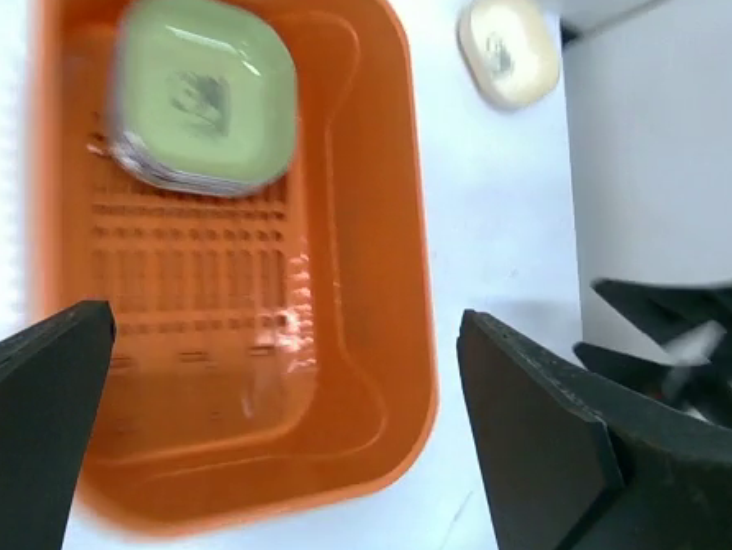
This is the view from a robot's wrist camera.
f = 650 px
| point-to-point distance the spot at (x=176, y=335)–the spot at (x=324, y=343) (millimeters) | 134 |
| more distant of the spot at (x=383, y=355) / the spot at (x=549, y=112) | spot at (x=549, y=112) |
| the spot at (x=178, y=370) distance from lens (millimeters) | 523 |
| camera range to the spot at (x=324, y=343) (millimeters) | 588 |
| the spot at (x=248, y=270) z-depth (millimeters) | 575 |
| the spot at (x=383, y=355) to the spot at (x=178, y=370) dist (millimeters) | 169 |
